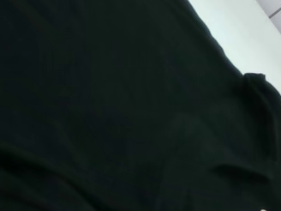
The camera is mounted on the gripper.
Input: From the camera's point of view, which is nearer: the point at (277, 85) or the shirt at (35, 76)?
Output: The shirt at (35, 76).
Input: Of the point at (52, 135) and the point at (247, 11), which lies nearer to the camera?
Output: The point at (52, 135).
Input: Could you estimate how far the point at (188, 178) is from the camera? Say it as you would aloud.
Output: Thirty-nine centimetres.
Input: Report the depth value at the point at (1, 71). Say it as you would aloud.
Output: Thirty-two centimetres.
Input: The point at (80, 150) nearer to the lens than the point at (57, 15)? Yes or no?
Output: Yes.
